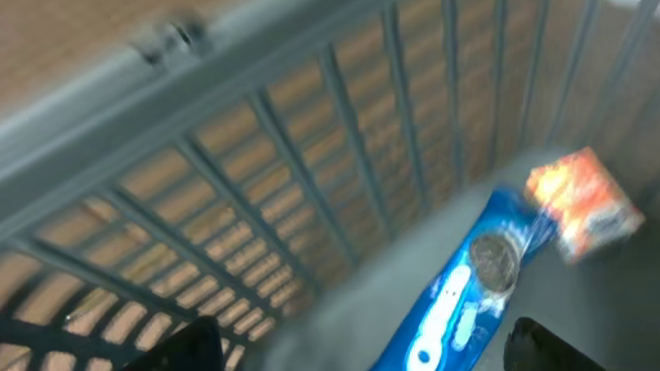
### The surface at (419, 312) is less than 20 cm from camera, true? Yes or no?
No

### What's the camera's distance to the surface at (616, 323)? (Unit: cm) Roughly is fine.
About 28 cm

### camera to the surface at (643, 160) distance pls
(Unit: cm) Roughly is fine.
About 30 cm

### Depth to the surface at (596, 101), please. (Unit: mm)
About 304 mm

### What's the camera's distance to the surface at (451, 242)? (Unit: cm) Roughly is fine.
About 34 cm

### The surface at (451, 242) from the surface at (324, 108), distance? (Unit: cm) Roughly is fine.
About 19 cm

